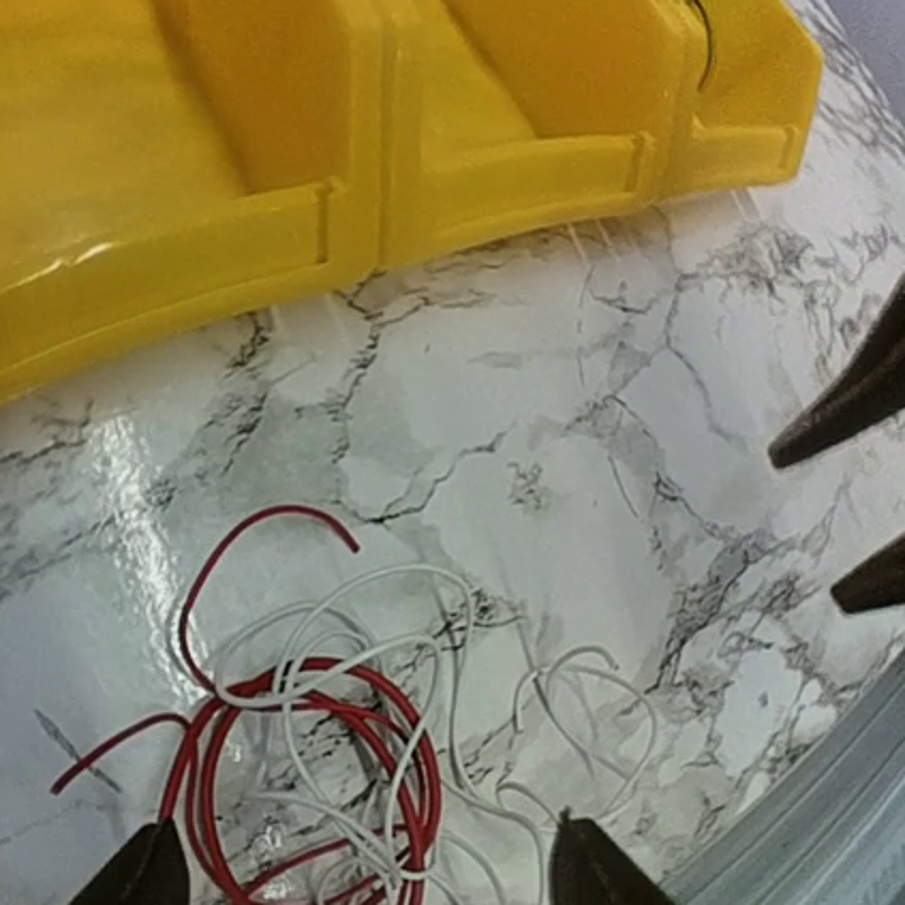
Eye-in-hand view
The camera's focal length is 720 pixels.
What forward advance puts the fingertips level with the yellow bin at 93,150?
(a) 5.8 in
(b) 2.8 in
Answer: a
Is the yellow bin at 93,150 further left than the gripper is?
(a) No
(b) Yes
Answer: b
